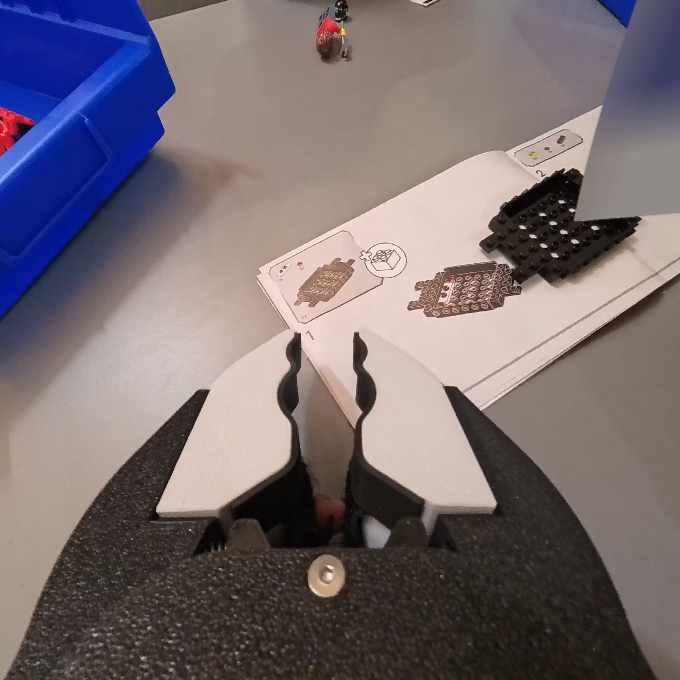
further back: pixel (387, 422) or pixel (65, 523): pixel (65, 523)
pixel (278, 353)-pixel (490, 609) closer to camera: pixel (490, 609)
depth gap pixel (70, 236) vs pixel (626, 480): 40 mm
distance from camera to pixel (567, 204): 200 mm
